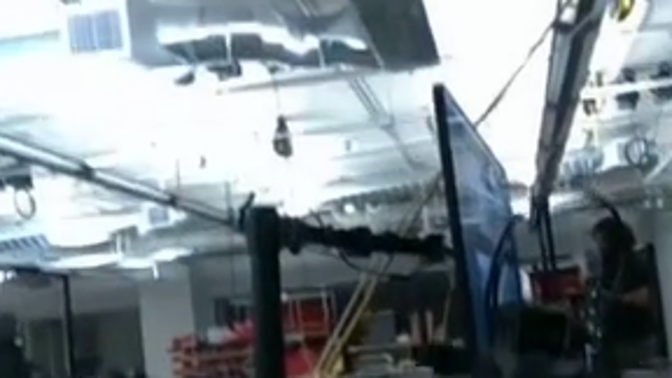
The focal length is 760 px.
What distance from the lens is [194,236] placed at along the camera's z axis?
15.987 ft

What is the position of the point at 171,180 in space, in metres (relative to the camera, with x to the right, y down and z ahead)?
(-0.965, -0.035, 4.818)

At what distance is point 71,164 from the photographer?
15.670 feet

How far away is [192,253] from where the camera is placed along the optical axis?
484.6 centimetres

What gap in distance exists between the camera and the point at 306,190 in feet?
15.080

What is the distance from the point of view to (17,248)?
190.65 inches

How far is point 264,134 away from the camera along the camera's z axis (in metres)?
4.580

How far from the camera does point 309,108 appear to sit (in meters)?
4.508

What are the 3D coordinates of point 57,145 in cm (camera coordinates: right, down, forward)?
(-159.5, -23.4, 477.8)

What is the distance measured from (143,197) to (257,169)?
766mm

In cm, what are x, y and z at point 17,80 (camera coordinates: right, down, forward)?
(-175.1, -58.9, 465.9)

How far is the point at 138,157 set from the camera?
4768 millimetres

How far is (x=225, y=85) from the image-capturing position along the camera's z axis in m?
4.691

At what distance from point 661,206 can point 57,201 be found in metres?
3.630
